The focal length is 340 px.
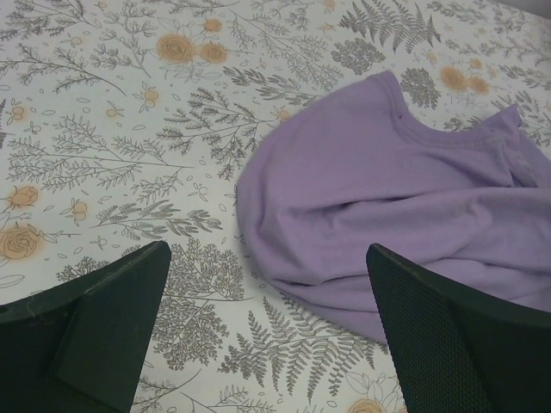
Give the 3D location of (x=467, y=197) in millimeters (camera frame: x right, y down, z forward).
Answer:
(188, -12, 317)

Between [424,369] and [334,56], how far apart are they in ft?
1.30

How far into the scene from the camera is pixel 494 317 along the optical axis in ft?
0.23

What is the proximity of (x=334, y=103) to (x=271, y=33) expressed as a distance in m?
0.12

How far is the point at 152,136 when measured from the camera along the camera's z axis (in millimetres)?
324

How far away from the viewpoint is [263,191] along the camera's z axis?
1.008ft

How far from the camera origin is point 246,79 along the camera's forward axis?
370mm

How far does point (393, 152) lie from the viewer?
0.38 m

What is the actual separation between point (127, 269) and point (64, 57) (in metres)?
0.32

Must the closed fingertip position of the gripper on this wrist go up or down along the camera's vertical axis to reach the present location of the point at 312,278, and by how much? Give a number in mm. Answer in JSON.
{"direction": "down", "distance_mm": 37}

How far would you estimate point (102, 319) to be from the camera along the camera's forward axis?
0.09 metres

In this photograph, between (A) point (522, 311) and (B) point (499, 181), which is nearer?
(A) point (522, 311)

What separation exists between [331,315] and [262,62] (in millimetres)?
281

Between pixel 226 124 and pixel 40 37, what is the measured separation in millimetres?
201

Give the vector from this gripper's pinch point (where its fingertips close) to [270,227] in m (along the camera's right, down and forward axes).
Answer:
(0.003, -0.003, 0.128)

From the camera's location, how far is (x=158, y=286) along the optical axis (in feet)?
0.45

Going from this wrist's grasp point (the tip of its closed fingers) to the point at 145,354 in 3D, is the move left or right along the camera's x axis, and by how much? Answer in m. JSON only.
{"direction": "left", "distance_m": 0.044}

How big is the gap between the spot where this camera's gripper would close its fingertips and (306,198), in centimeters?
15.0

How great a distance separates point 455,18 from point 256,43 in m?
0.32

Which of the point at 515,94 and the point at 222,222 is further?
the point at 515,94

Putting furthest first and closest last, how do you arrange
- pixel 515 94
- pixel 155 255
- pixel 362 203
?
pixel 515 94 > pixel 362 203 > pixel 155 255

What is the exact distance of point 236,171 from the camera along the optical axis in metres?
0.33

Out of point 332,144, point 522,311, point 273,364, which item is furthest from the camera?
point 332,144

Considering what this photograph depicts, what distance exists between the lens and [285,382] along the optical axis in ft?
0.93

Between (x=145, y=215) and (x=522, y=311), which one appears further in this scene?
(x=145, y=215)

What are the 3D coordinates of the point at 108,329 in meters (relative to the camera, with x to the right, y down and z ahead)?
(-0.046, 0.034, 0.095)

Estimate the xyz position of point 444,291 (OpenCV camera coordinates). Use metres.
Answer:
(0.047, 0.022, 0.089)
